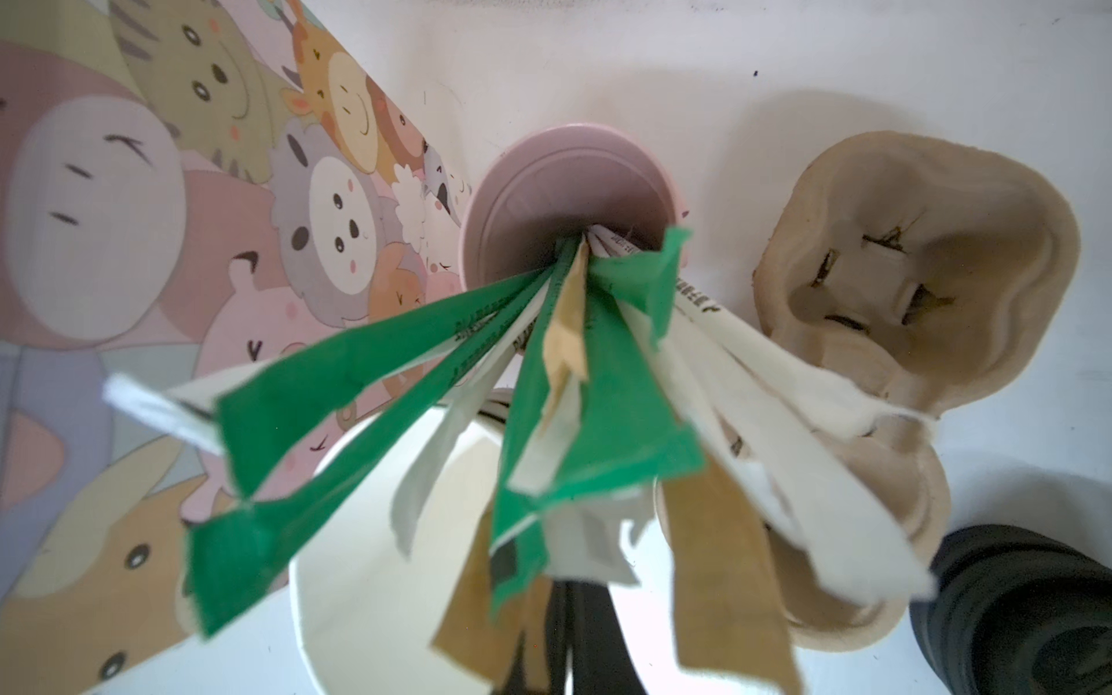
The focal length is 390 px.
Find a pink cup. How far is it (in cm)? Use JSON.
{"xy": [542, 198], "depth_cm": 19.8}
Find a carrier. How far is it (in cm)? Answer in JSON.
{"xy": [914, 271], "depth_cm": 20.4}
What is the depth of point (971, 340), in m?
0.170
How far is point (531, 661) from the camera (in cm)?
5.6
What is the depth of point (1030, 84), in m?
0.227
